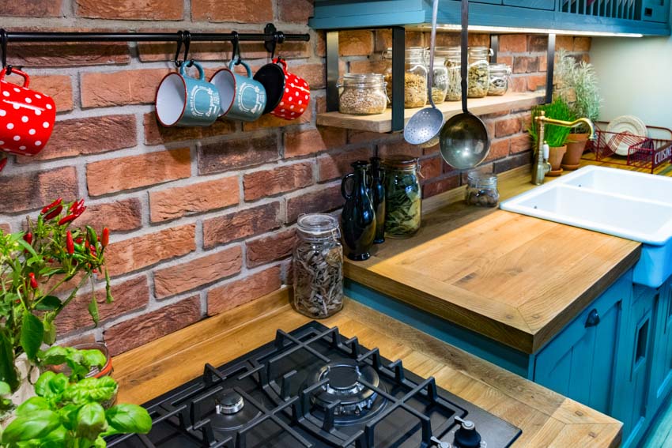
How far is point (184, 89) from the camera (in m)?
1.08
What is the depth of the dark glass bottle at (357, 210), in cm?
137.0
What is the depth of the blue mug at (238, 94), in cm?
115.8
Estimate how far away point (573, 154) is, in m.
2.33
